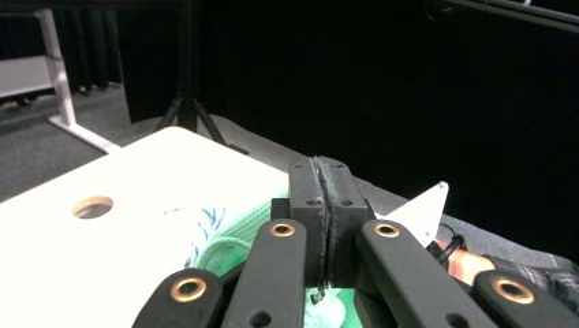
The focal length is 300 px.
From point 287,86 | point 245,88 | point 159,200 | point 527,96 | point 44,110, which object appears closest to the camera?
point 159,200

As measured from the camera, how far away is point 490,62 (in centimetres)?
100.9

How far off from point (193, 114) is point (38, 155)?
760mm

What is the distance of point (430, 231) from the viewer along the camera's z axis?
0.911 feet

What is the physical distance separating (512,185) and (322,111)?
0.822 m

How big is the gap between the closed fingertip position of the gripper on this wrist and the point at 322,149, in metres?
1.373

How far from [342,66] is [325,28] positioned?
0.168 metres

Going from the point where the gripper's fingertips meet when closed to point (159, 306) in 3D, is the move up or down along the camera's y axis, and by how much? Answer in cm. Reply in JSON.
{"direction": "down", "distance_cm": 1.7}

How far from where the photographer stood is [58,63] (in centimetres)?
146.2

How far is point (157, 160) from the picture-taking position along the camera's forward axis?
0.511m

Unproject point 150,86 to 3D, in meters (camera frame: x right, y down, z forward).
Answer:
(-0.713, -0.397, 1.516)

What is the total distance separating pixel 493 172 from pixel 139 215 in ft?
4.140

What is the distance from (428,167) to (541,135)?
392 mm

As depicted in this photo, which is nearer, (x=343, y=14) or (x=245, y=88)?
(x=343, y=14)

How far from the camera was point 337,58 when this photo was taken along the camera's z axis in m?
1.245

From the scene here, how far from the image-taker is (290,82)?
1.394 meters

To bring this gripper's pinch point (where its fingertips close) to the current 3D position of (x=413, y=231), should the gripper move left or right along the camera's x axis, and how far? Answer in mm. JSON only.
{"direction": "right", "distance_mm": 111}

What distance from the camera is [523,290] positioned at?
2.16 inches

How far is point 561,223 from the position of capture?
3.693 feet

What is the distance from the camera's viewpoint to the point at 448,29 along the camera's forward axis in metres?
1.025

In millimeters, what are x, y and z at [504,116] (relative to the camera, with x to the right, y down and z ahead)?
(777, -171, 1063)

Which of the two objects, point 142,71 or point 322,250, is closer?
point 322,250

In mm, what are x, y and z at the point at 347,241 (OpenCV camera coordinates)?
(16, 21, 83)

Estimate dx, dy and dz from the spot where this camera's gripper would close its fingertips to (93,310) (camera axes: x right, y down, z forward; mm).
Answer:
(-206, 139, 181)

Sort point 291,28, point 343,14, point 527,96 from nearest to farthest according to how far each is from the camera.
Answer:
point 527,96
point 343,14
point 291,28

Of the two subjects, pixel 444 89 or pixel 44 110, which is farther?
pixel 44 110

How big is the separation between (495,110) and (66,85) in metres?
1.976
